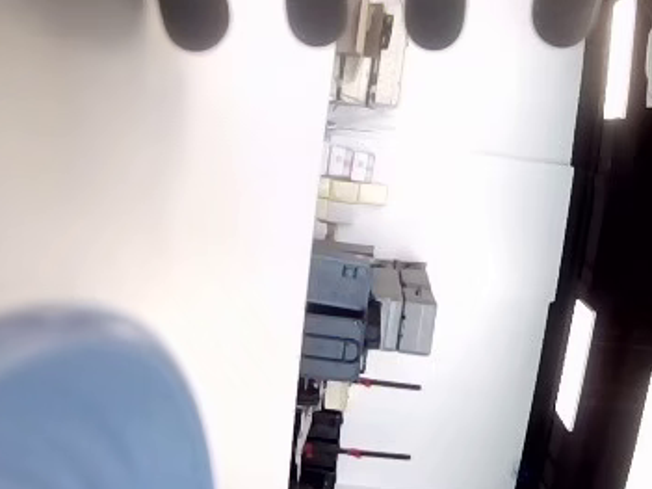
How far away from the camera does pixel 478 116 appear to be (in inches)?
148.59

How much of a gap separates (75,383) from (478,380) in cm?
402.0

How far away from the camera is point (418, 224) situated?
12.611 feet

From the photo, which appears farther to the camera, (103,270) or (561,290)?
(561,290)

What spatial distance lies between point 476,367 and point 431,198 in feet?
3.02

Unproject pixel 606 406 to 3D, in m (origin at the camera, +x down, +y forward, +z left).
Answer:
(0.745, 3.354, -1.281)

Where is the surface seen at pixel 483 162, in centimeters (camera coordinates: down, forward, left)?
(-40.9, 381.1, -78.1)

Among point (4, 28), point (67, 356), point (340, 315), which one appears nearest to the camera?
point (4, 28)

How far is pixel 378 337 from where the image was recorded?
3.32m

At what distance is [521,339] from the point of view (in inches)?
155.78

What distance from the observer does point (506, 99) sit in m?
3.77

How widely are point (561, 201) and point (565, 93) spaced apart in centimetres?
55.5

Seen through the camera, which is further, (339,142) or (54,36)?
(339,142)

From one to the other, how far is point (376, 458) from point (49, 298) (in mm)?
4118

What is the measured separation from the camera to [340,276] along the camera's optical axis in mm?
3282

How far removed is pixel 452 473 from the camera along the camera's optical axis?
406.9cm

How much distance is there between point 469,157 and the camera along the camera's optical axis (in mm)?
3806

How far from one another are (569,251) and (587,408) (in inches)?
33.38

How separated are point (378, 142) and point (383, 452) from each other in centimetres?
162.9

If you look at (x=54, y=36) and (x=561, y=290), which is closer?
(x=54, y=36)

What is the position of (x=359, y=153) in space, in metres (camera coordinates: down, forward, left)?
(-0.443, 3.772, -0.159)

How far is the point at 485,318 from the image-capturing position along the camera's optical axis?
12.897 ft

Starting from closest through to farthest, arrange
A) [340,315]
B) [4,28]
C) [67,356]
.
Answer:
[4,28], [67,356], [340,315]
